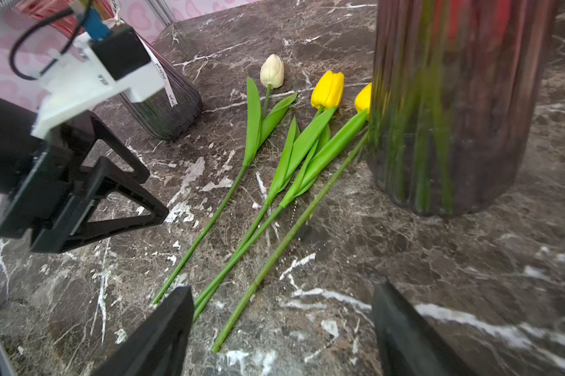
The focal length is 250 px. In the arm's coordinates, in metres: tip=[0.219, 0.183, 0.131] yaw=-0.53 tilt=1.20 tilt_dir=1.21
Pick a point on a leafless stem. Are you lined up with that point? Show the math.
Leafless stem: at (290, 232)
Where the gripper would land if it went straight down: (344, 341)
Error right in the image: about -0.033 m
Error up in the image: about 0.077 m
Image right, in the arm's axes = (cos(yaw), sin(yaw)) = (cos(-0.53), sin(-0.53)) = (0.863, -0.506)
Image up, in the arm's axes = (-sin(yaw), cos(yaw)) = (0.506, 0.863)
Move = error right * image right + error up * image up = -0.033 * (0.863, -0.506) + 0.077 * (0.506, 0.863) = (0.010, 0.083) m
Target = tip + move = (0.219, 0.183) + (0.010, 0.083) = (0.229, 0.266) m
Length of the move = sqrt(0.010^2 + 0.083^2) = 0.084 m
Lined up (within 0.02 m)? 0.084 >= 0.02, so no
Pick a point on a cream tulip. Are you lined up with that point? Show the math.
Cream tulip: at (272, 71)
Where the gripper would land if it went straight down: (344, 341)
Error right in the image: about -0.045 m
Error up in the image: about 0.296 m
Image right, in the arm's axes = (cos(yaw), sin(yaw)) = (cos(-0.53), sin(-0.53)) = (0.863, -0.506)
Image up, in the arm's axes = (-sin(yaw), cos(yaw)) = (0.506, 0.863)
Move = error right * image right + error up * image up = -0.045 * (0.863, -0.506) + 0.296 * (0.506, 0.863) = (0.111, 0.278) m
Target = tip + move = (0.219, 0.183) + (0.111, 0.278) = (0.330, 0.461) m
Length of the move = sqrt(0.111^2 + 0.278^2) = 0.299 m
Lined up (within 0.02 m)? 0.299 >= 0.02, so no
